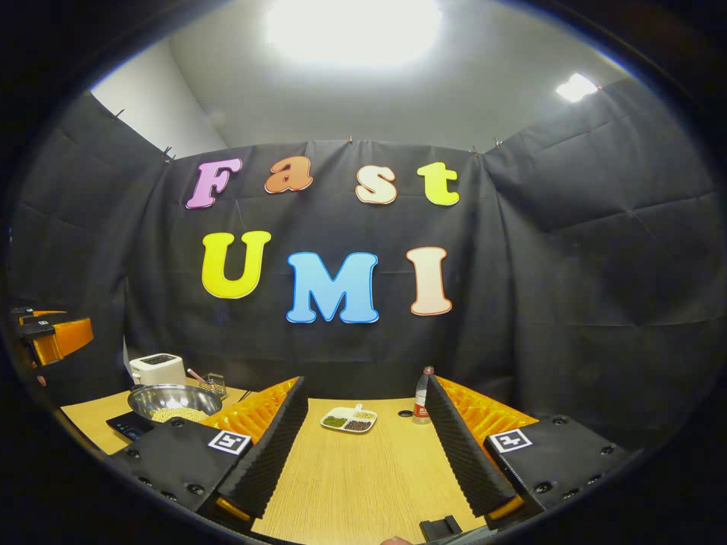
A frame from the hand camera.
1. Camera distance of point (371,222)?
1016 millimeters
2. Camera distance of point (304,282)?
942 millimeters
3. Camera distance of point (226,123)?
1919 millimeters
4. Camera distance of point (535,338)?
667 millimeters
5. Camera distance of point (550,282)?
666 millimeters
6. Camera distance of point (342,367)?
882 millimeters
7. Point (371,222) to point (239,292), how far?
649 millimeters
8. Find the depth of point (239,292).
908 millimeters
